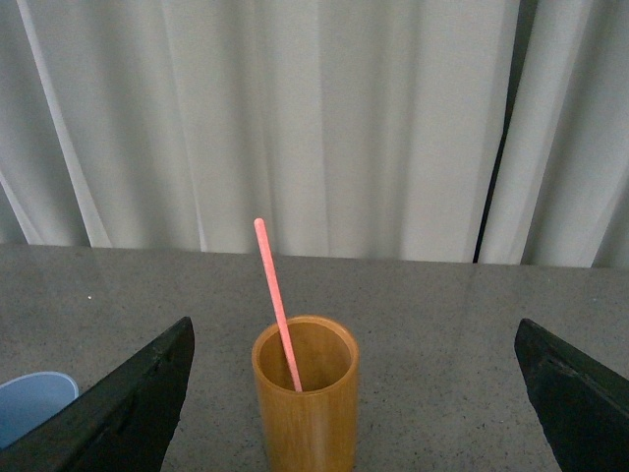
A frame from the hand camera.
(1) For alignment with the chopstick seen at (276, 296), would you move the gripper left or right?
Solution: left
(2) Horizontal alignment with the cup seen at (28, 402) requires moving which way, left or right?
Solution: left
(3) How far forward, along the gripper's axis, is the chopstick seen at (276, 296) from the tips of the jaws in mm? Digits only.
Solution: 167
(4) Would a 290 mm advance of the TCP along its approach vector fall short of the cup seen at (28, 402)?
Solution: no
(5) Would the jaws have to travel up or down in the wrist-cam image to be aimed directly at the cup seen at (28, 402)?
Solution: down
